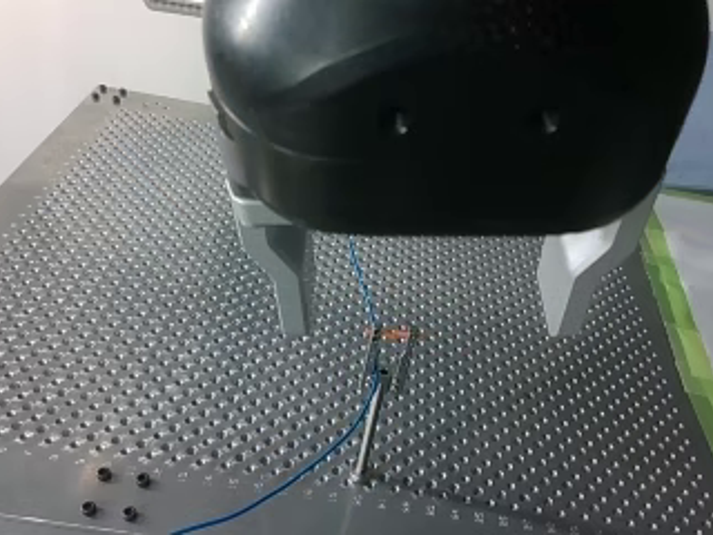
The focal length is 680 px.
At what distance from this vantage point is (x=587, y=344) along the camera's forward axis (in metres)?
0.734

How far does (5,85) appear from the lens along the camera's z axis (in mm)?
1600

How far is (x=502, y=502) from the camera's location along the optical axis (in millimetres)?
556

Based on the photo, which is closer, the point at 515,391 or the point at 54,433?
the point at 54,433

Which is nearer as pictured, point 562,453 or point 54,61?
point 562,453

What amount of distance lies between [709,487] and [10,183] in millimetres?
817

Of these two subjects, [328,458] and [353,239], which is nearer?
[328,458]

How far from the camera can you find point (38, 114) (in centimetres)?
164.1

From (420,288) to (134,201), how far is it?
35.8 cm

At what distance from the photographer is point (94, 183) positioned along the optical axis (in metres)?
0.848

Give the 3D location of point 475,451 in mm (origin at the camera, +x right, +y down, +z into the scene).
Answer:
(106, 164, 594)

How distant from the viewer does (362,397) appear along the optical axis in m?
0.626

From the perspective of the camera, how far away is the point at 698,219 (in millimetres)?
1005

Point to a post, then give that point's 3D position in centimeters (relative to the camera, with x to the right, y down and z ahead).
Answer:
[373, 413], at (1.3, 11.1, 51.1)

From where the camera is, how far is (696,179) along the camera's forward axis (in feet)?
3.576

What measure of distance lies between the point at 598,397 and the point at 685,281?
0.288 metres

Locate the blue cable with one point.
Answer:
[284,487]

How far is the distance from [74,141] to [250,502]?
0.601m

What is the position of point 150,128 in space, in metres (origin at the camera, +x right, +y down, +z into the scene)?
(-0.291, -0.197, 0.979)
